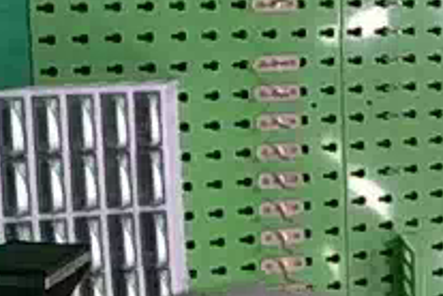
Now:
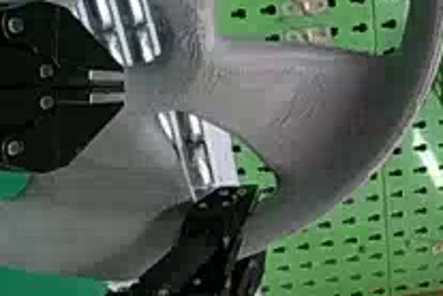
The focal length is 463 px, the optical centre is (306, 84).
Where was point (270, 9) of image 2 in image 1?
[249, 239]
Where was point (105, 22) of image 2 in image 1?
[94, 265]
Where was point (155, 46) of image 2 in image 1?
[141, 290]
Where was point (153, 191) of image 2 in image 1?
out of view
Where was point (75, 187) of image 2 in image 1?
out of view
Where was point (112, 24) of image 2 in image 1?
[100, 267]
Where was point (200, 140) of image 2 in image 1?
out of view
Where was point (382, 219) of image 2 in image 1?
out of view
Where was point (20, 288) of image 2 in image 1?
out of view
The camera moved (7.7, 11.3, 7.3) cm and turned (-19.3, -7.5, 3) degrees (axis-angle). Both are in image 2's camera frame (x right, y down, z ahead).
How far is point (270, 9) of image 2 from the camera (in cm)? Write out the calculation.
Match in image 1: (249, 239)
Lens distortion: small
Without the rotation = (249, 239) rotated by (19.3, 7.5, -3) degrees = (316, 78)
Shift in y = 78 - 9 = 69 px
Pixels from centre = 78 - 84 = -6 px
Depth = (focal length * move down - pixels from centre * move ahead) / shift = (463 * 11.3 - (-6) * 7.3) / 69 = (5231.9 - (-43.8)) / 69 = 5275.7 / 69 = 76.5 cm
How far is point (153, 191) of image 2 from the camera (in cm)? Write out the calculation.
Match in image 1: out of view, so can't triangulate
Estimated depth ≈ 26.0 cm
